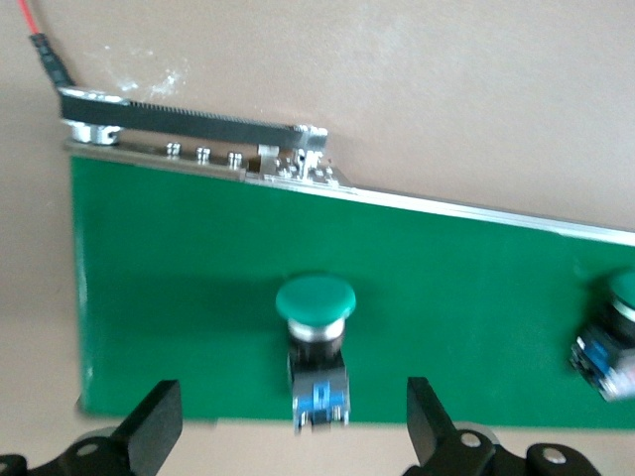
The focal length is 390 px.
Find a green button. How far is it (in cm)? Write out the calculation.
Location: (314, 299)
Edge pixels: (276, 300), (355, 300)
Size in pixels = 355 - 276 = 79 px
True size: about 4.2 cm
Distance from the camera = focal length * true size / size in pixels = 390 * 4.2 / 79 = 20.7 cm
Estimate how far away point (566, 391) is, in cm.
26.4
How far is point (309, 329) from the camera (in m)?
0.197
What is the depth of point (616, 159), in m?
0.286
